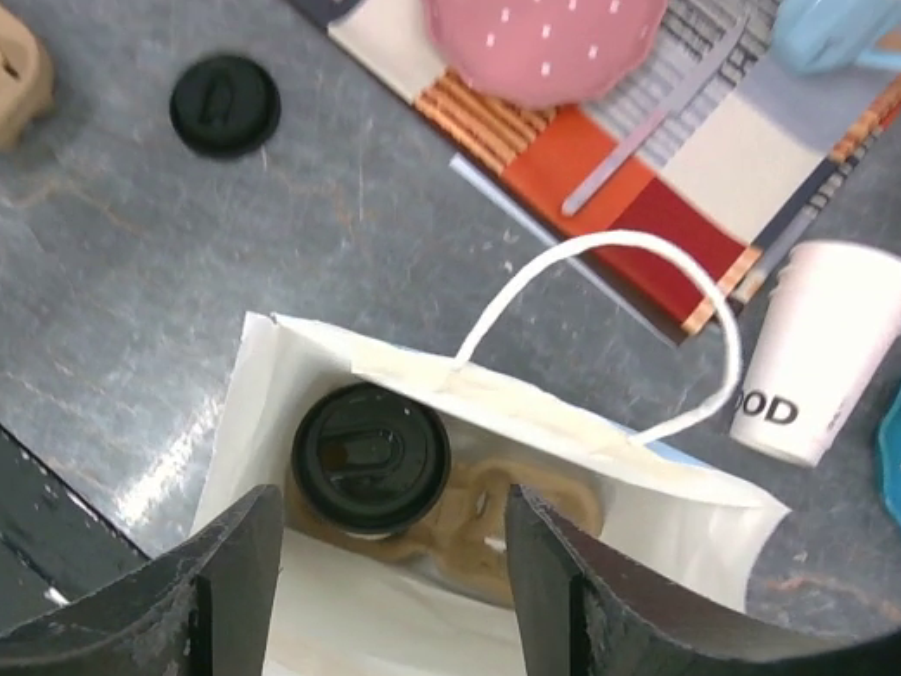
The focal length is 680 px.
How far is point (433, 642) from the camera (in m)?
0.37
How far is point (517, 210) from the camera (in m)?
0.54
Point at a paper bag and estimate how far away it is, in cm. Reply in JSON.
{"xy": [422, 661], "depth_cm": 33.5}
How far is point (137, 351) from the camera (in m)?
0.53
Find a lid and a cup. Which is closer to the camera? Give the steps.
Lid: at (225, 102), depth ≈ 53.2 cm
Cup: at (844, 296), depth ≈ 44.8 cm
Comparison: 44.8 < 53.2
Closer to the camera: cup
